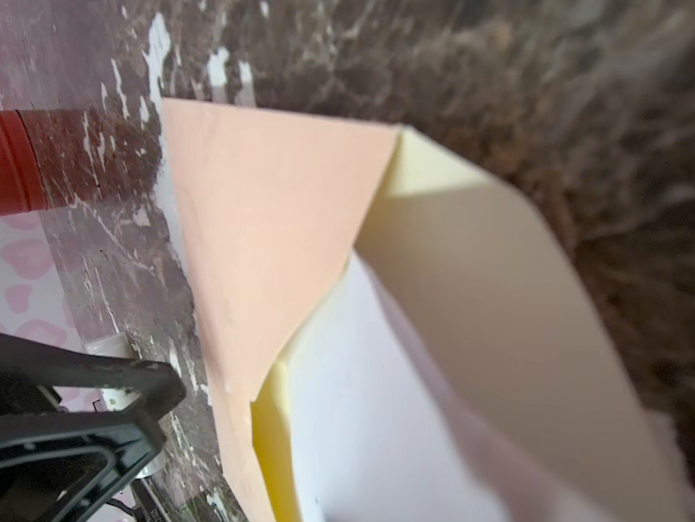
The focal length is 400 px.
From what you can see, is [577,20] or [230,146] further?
[230,146]

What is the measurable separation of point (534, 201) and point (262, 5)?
0.225 ft

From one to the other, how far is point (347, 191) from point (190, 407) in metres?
0.177

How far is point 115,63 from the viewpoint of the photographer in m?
0.161

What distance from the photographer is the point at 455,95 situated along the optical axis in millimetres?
60

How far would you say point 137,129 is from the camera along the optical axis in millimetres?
161

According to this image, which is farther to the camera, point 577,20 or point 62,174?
point 62,174

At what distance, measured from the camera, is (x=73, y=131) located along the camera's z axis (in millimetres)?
243

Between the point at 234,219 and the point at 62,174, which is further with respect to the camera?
the point at 62,174

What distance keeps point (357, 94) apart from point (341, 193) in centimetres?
1.6

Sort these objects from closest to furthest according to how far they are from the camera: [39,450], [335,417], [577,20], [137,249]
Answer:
1. [577,20]
2. [335,417]
3. [39,450]
4. [137,249]

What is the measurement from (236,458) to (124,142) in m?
0.136

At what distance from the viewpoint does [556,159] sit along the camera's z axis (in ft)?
0.167

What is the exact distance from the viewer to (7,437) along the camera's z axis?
0.107 metres

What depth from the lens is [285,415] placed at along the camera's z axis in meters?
0.113

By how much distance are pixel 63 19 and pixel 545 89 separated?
23.4 centimetres

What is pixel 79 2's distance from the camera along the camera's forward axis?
17.6 cm

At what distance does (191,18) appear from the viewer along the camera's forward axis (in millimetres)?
110

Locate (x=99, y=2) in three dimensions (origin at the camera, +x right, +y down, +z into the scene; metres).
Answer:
(-0.092, -0.089, 0.158)

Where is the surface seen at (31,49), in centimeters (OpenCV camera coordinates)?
(-20.4, -12.7, 27.2)

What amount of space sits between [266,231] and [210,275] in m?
0.048

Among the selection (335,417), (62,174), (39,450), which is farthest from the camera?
(62,174)

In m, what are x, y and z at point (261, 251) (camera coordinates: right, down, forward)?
(-0.022, -0.002, 0.103)
